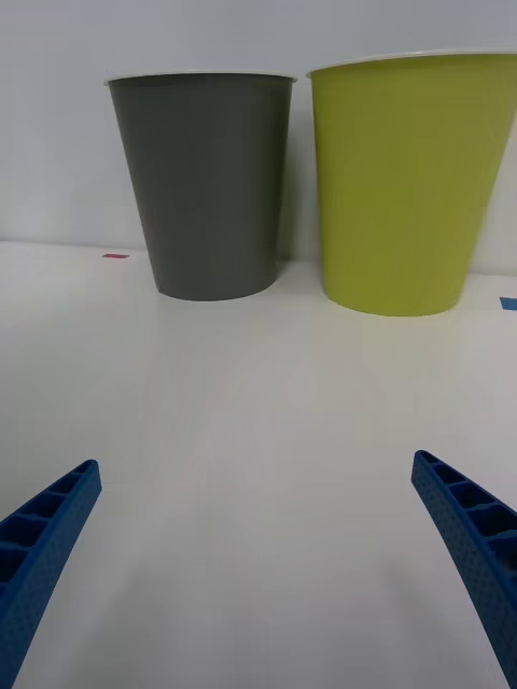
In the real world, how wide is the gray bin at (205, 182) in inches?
6.7 inches
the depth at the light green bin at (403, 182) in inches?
14.9 inches
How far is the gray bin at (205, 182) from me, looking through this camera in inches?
17.0 inches
